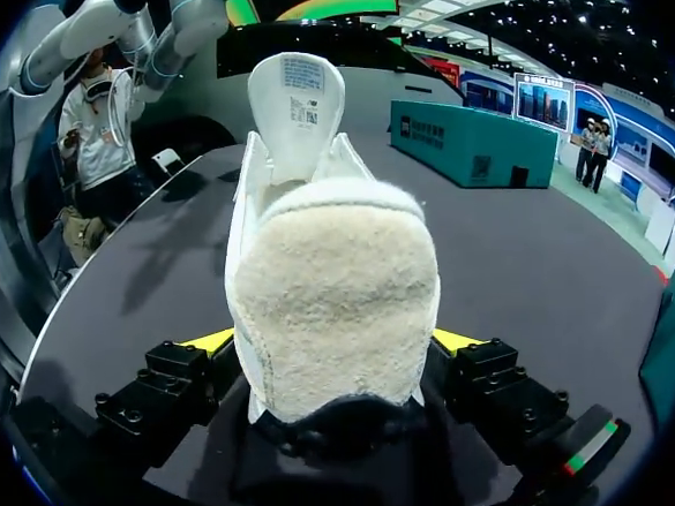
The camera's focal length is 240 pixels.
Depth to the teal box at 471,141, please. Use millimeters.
330 mm
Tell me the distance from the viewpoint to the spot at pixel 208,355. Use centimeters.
7.6 cm
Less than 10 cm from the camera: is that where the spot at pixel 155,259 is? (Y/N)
N
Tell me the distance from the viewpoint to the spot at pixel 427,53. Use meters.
4.097 m
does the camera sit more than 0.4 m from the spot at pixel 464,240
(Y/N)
N
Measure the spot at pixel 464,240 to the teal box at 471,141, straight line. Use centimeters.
20.6 cm
